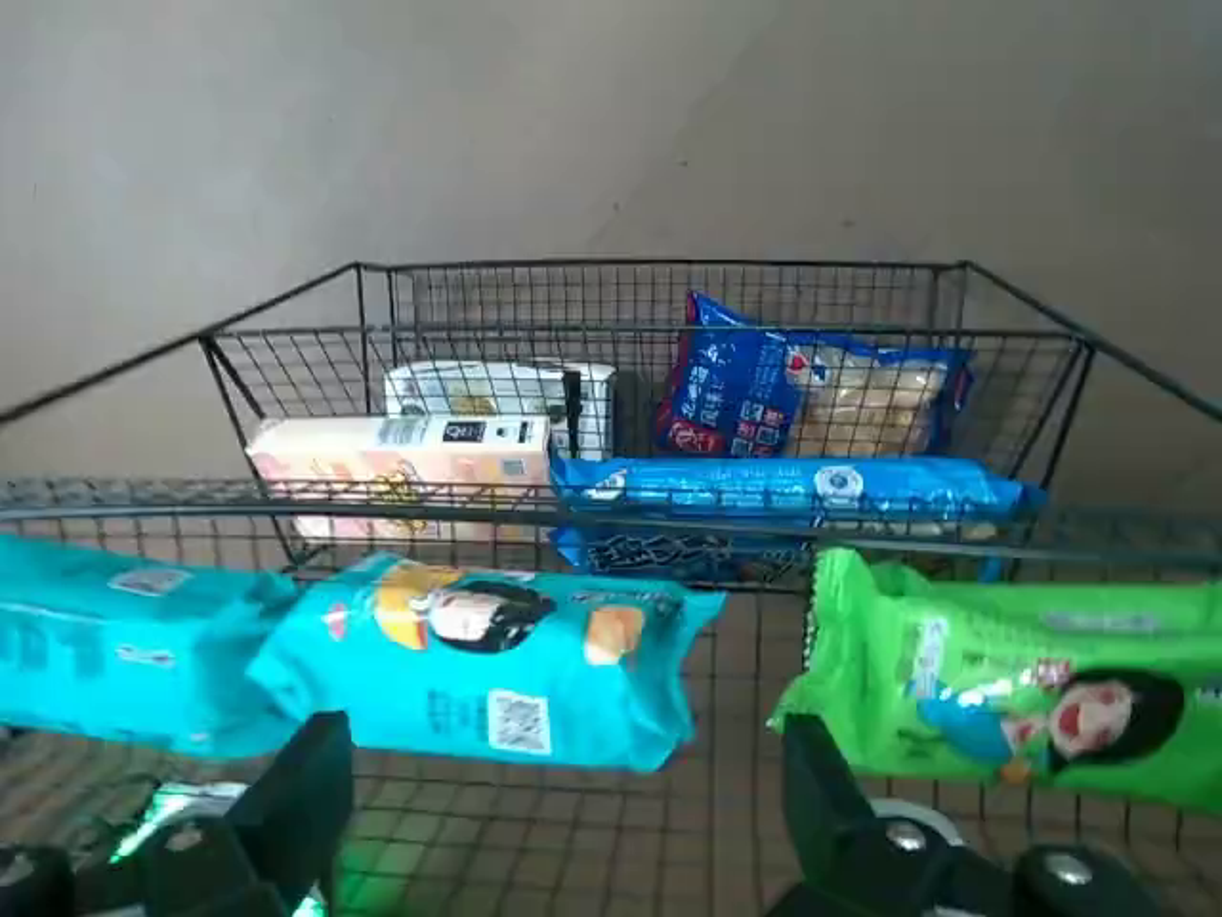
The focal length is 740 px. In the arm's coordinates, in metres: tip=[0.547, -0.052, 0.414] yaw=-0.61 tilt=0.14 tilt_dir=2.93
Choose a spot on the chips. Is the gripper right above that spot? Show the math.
Chips: at (478, 648)
Going straight down, the gripper lands at: (582, 695)
Offset right in the image ≈ -0.026 m
Offset up in the image ≈ 0.007 m
Image right, in the arm's axes = (cos(yaw), sin(yaw)) = (cos(-0.61), sin(-0.61)) = (0.820, -0.573)
Image up, in the arm's axes = (-sin(yaw), cos(yaw)) = (0.573, 0.820)
Move = offset right × image right + offset up × image up = -0.026 × (0.820, -0.573) + 0.007 × (0.573, 0.820) = (-0.017, 0.021) m
Target = tip + move = (0.547, -0.052) + (-0.017, 0.021) = (0.530, -0.031) m
Length of the move = √((-0.017)² + 0.021²) = 0.027 m
Lined up (within 0.02 m)? 0.027 ≥ 0.02, so no
